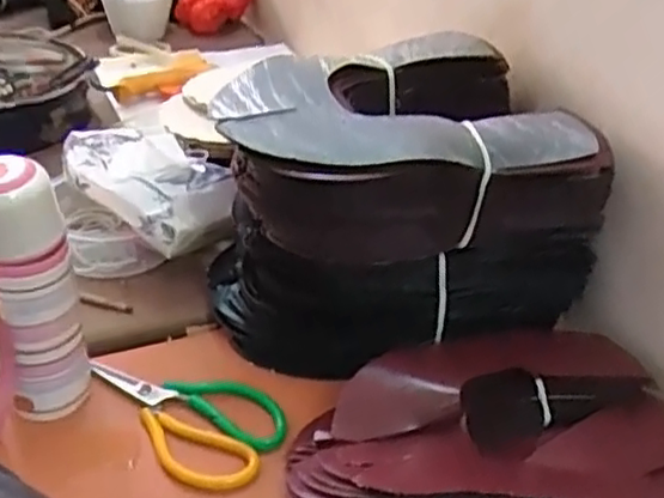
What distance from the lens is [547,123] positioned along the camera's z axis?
610 mm

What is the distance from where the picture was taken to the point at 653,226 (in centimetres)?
65.9

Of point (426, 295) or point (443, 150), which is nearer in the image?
point (443, 150)

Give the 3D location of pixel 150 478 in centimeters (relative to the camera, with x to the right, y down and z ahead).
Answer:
(-13.7, 17.3, 58.4)

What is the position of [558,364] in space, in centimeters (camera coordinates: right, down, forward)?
(17.6, 9.0, 61.1)

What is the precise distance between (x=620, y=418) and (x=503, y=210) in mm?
182

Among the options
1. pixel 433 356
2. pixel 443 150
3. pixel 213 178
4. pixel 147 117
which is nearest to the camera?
pixel 443 150

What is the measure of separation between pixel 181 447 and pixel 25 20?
80.5 cm

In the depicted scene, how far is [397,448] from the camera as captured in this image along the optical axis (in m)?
0.55

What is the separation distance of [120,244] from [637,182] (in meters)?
0.47

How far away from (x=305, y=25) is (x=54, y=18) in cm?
39.2

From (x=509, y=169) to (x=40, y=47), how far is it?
0.73 meters

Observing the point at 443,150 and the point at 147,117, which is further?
the point at 147,117

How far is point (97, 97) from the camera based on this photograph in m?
1.01

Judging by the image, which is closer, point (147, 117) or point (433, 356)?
point (433, 356)

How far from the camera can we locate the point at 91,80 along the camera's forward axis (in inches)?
39.27

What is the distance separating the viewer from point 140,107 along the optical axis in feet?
3.29

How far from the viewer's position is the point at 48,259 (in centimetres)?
53.5

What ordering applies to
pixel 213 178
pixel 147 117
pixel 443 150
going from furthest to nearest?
1. pixel 147 117
2. pixel 213 178
3. pixel 443 150

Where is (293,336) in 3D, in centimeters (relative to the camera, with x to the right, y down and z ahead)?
(-3.2, 7.4, 65.4)

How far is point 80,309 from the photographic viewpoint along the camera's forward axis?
2.314ft

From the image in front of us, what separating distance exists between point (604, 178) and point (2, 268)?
1.475 ft

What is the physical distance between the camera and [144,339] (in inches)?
27.53
